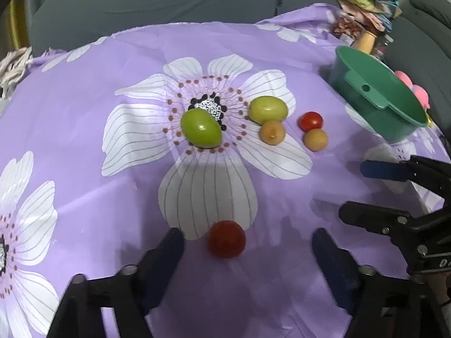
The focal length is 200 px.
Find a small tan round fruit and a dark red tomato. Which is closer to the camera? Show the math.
Small tan round fruit: pixel (272, 133), depth ≈ 19.7 cm
Dark red tomato: pixel (227, 240), depth ≈ 13.0 cm
Depths: 13.0 < 19.7
Closer: dark red tomato
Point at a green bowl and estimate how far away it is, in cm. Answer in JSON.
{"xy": [372, 89], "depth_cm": 20.1}
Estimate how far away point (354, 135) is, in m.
0.227
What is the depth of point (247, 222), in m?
0.161
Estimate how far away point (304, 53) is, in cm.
37.0
